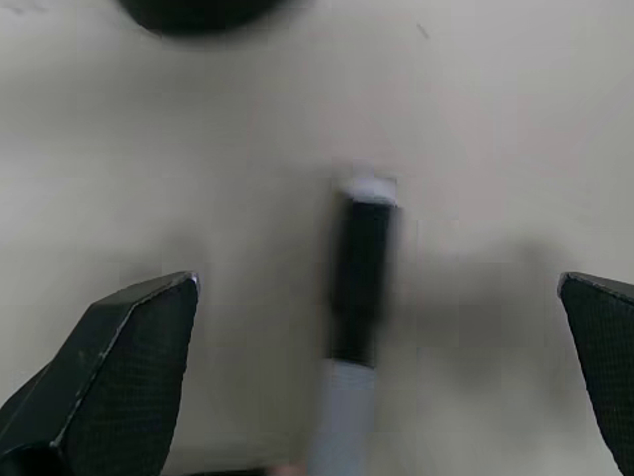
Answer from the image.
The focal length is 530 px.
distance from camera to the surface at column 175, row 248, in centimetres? 12.1 centimetres.
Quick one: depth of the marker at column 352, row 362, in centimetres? 11.0 centimetres.
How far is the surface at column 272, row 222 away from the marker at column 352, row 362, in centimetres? 3.7 centimetres.
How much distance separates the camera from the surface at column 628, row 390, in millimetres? 77 millimetres.
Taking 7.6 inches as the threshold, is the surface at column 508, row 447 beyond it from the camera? No.
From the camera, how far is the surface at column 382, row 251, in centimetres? 11.7 centimetres.
